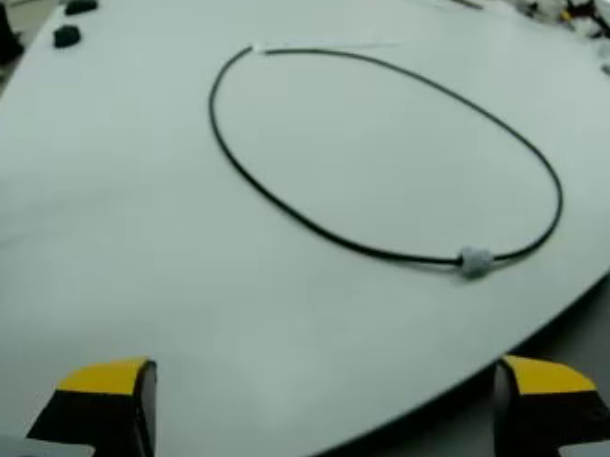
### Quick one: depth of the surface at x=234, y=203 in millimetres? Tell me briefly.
From where the picture was taken, the surface at x=234, y=203 is about 348 millimeters away.

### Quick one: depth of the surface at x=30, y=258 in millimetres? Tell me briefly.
From where the picture was taken, the surface at x=30, y=258 is about 278 millimeters away.

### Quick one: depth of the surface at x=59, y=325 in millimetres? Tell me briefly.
From where the picture was taken, the surface at x=59, y=325 is about 243 millimeters away.

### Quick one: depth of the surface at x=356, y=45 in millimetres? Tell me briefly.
From where the picture was taken, the surface at x=356, y=45 is about 658 millimeters away.

